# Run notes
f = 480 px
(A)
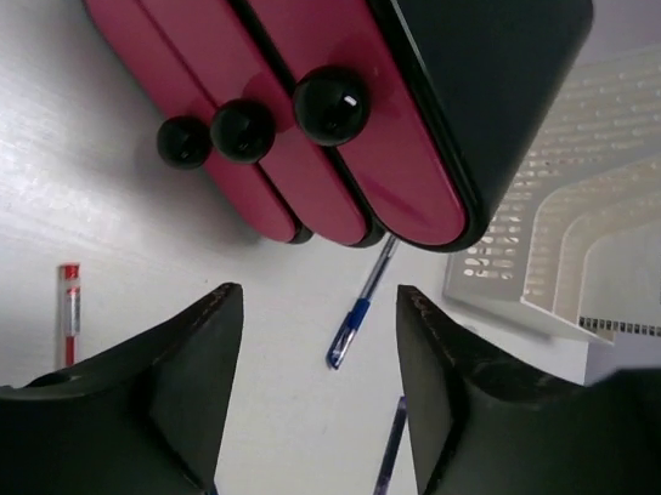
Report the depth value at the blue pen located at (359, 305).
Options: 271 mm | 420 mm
420 mm
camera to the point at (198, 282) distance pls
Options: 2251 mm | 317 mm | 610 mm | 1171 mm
317 mm
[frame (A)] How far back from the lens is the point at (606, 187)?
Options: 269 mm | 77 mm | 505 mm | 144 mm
505 mm
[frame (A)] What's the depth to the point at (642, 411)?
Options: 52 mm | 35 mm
35 mm
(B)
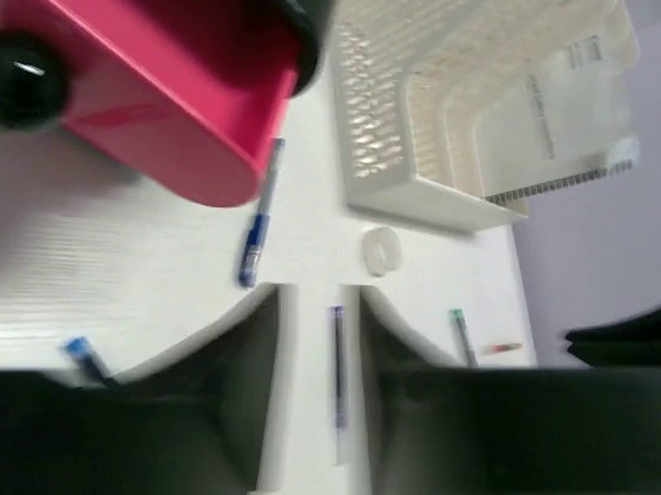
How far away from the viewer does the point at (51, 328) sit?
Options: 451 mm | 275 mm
275 mm
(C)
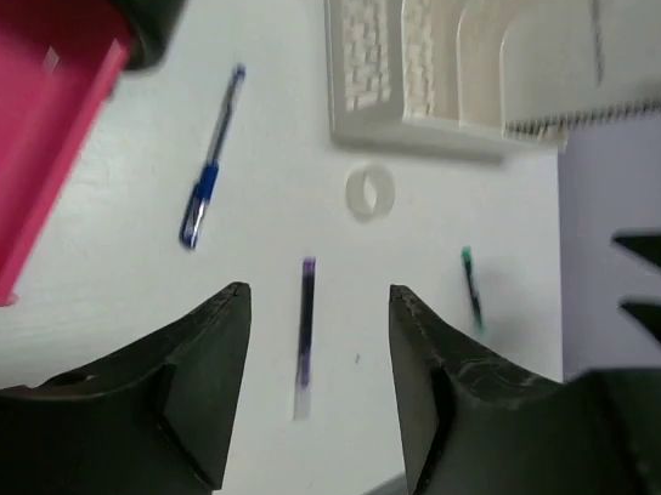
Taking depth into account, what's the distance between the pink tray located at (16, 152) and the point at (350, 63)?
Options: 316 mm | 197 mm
316 mm
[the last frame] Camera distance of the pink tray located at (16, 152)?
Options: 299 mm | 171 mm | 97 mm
171 mm
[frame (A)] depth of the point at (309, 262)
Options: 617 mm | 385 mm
385 mm
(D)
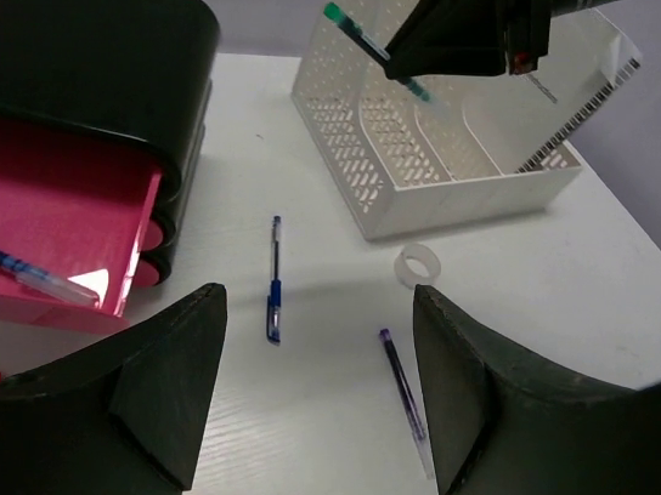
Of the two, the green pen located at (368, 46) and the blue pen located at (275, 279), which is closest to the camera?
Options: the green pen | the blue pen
the green pen
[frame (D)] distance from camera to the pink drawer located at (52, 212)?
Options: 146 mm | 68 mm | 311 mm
311 mm
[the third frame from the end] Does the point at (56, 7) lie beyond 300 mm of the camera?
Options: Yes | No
No
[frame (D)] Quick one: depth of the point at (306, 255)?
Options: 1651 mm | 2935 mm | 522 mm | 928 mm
522 mm
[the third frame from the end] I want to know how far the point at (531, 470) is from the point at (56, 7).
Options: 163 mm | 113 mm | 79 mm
163 mm
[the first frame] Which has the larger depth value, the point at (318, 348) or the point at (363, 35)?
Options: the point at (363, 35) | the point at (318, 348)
the point at (318, 348)
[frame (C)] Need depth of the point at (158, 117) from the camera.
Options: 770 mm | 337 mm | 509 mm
337 mm
